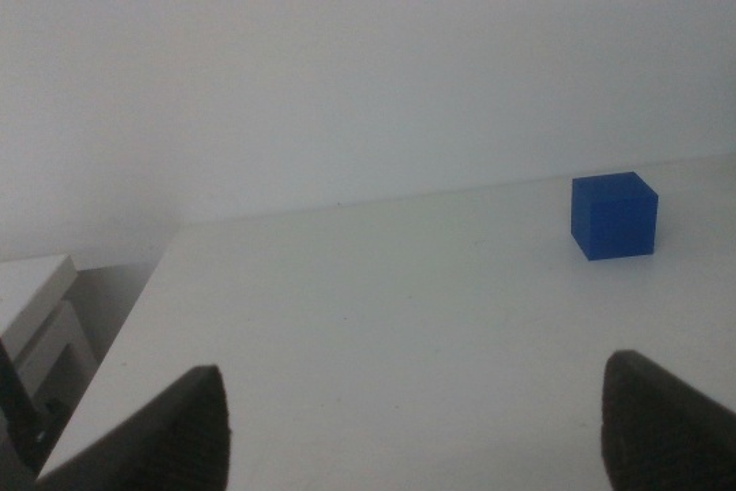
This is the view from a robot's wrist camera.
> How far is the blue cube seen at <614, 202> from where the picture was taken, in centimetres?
47.0 centimetres from the camera.
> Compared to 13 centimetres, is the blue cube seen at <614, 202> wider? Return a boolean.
false
